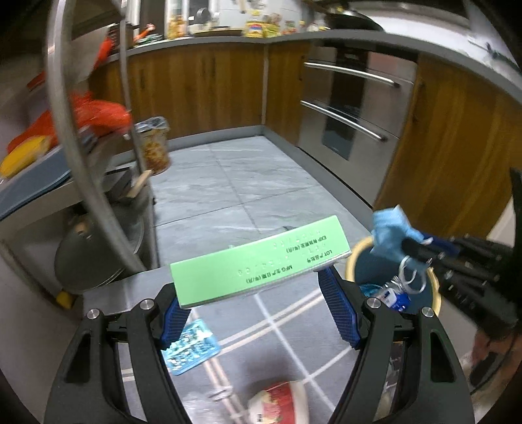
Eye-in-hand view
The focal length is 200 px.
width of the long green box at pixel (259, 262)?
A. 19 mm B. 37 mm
A
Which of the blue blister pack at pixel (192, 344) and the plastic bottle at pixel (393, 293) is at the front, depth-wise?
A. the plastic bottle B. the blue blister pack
B
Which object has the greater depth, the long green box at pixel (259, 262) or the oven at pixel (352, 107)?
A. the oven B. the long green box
A
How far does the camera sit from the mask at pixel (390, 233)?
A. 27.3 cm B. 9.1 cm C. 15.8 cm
C
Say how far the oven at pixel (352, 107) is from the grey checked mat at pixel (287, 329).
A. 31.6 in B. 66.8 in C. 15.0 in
A
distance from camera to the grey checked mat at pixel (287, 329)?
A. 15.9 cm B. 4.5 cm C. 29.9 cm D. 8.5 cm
C
